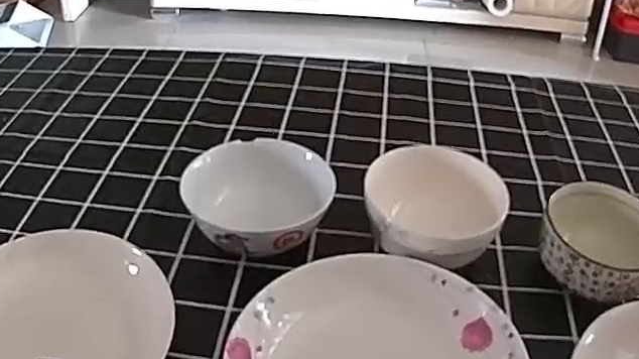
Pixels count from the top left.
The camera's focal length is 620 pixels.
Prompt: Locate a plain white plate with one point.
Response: (x=49, y=328)

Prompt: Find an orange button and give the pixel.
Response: Orange button not visible.

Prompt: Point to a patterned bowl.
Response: (x=604, y=240)

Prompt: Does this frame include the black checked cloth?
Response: Yes.

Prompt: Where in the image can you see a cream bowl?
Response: (x=435, y=205)

